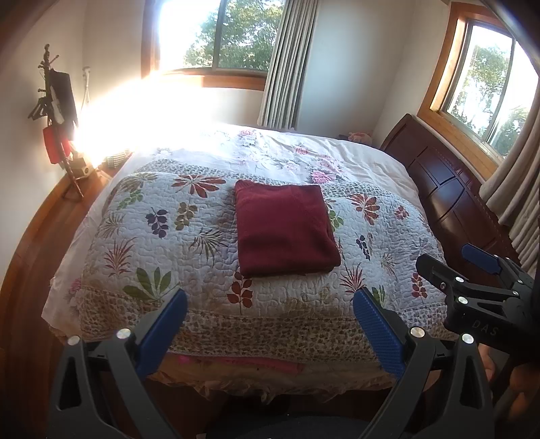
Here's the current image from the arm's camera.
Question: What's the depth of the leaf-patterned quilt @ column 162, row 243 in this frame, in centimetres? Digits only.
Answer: 46.5

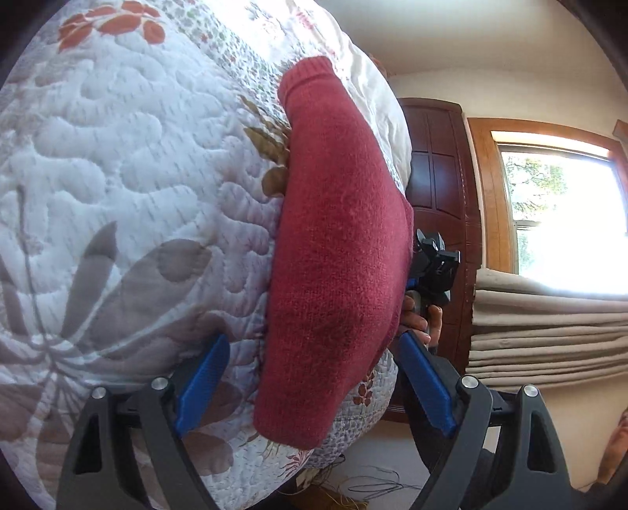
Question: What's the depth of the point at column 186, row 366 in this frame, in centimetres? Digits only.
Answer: 8.0

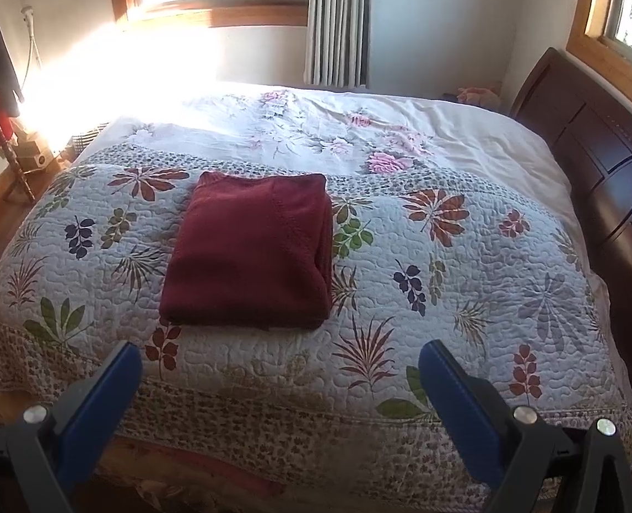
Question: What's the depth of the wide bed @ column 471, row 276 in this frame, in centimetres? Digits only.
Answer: 60.6

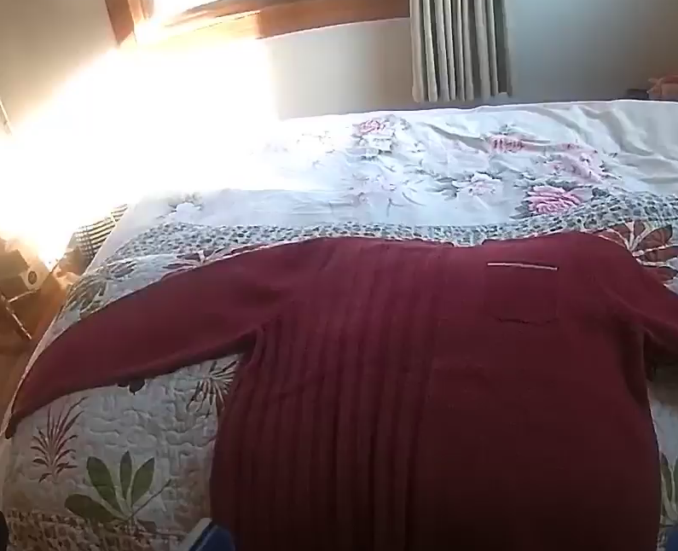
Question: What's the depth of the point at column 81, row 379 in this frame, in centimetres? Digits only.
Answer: 61.8

